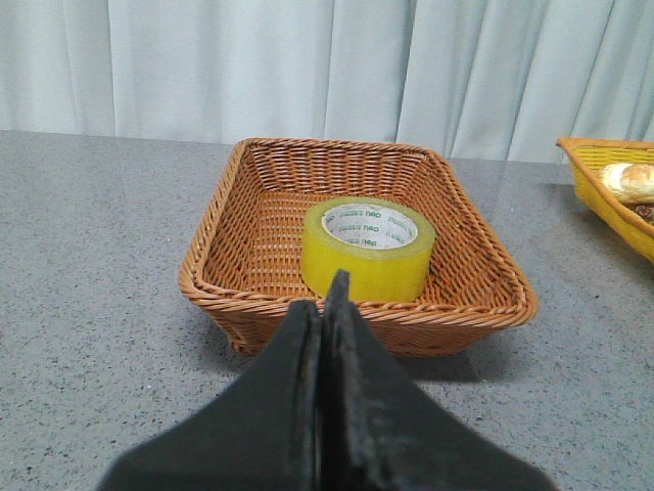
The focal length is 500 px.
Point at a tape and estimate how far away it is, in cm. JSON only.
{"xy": [378, 239], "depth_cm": 46.5}
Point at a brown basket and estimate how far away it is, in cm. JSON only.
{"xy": [239, 273], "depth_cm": 42.6}
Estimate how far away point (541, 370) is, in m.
0.37
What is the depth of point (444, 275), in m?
0.44
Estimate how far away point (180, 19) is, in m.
0.70
